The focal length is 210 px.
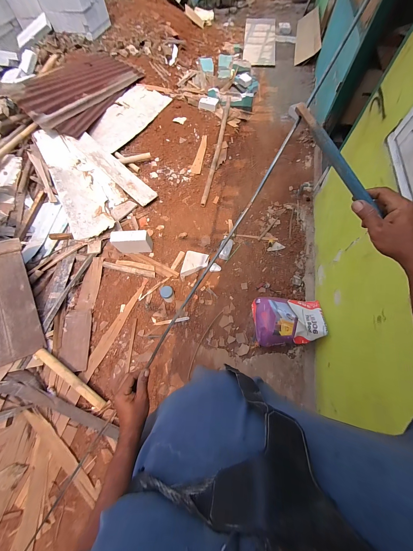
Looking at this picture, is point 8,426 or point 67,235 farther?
point 67,235

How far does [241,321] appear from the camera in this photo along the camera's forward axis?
60.67 inches

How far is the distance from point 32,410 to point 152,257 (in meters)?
1.262

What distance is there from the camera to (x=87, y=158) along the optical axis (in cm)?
209.7

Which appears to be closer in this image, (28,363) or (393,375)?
(393,375)

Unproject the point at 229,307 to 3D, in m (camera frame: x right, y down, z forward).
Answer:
(0.181, 0.246, 1.595)

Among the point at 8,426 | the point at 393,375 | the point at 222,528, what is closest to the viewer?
the point at 222,528

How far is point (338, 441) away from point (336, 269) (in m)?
1.291

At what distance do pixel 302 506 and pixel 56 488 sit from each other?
5.470 ft

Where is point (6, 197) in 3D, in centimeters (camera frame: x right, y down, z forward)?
(-179.2, -70.3, 185.7)

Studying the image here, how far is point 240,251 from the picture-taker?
1.809 meters

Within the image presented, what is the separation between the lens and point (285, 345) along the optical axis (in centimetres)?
143.0

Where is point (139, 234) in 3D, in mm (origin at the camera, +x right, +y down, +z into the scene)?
(-524, -323, 1628)

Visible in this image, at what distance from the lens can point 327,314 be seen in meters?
1.302

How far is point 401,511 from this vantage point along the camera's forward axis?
156 millimetres

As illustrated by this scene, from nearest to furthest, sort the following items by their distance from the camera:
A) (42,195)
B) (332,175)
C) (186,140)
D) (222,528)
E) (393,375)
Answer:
(222,528)
(393,375)
(332,175)
(42,195)
(186,140)

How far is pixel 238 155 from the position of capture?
2300 millimetres

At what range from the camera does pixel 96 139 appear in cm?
221.4

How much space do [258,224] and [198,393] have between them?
1777 mm

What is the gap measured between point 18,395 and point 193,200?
197.1 centimetres

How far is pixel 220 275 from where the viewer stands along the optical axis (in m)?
1.710

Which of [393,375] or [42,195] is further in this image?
[42,195]

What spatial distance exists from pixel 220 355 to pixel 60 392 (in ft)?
3.453
